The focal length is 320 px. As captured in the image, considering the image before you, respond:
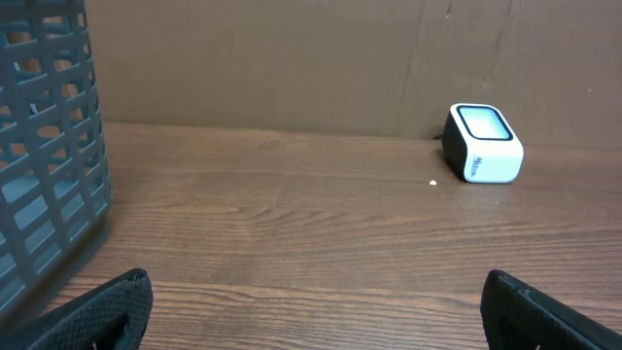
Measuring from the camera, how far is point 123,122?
627 millimetres

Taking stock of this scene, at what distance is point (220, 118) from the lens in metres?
0.620

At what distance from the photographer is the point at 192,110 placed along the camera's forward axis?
2.016 ft

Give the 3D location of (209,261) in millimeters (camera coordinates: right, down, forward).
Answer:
(-106, 87, 324)

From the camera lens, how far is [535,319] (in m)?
0.067

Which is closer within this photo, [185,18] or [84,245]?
[84,245]

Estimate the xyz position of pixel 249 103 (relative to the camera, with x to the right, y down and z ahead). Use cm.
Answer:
(-12.1, -13.9, 60.5)

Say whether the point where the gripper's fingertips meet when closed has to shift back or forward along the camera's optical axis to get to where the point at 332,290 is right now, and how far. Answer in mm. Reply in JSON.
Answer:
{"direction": "forward", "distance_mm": 205}

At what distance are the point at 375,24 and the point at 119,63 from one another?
467 millimetres

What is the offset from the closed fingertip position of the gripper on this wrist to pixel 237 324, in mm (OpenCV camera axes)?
(-62, 91, 169)

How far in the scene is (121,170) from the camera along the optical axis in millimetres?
465

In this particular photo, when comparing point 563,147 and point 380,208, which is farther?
point 563,147

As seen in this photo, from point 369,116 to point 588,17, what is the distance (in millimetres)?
389

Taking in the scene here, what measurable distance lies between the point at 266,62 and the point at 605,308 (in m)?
0.559

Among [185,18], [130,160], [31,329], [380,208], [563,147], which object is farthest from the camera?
[563,147]

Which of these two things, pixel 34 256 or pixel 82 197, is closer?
pixel 34 256

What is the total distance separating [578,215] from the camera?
428mm

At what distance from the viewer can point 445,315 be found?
0.283 metres

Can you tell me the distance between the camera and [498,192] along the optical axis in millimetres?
467

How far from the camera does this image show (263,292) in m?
0.294

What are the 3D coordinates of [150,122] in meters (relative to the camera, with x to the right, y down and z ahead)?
(-0.325, -0.108, 0.628)

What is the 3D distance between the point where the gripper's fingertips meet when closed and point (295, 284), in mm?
221

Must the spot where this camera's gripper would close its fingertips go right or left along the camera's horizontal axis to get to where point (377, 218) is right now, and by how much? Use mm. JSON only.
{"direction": "right", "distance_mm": 83}

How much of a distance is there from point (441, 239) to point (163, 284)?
0.303 m

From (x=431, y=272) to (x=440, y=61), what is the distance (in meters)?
0.398

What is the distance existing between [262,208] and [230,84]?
295 mm

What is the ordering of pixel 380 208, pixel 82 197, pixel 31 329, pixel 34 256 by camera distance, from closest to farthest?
1. pixel 31 329
2. pixel 34 256
3. pixel 82 197
4. pixel 380 208
